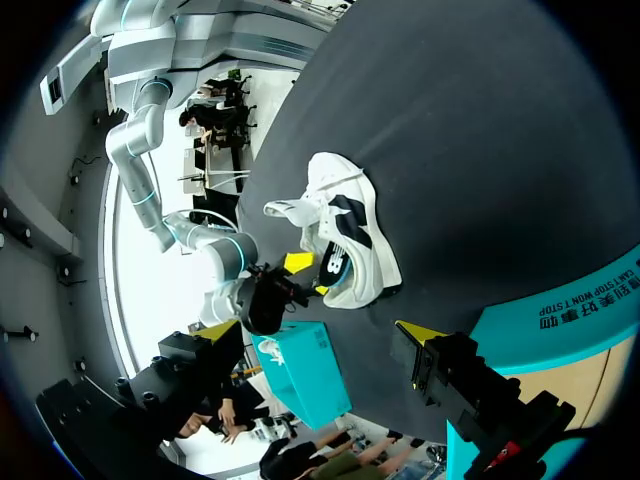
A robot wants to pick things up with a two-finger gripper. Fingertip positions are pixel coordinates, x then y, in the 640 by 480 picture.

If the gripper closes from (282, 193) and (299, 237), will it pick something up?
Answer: Yes

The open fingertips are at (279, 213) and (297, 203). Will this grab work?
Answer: No

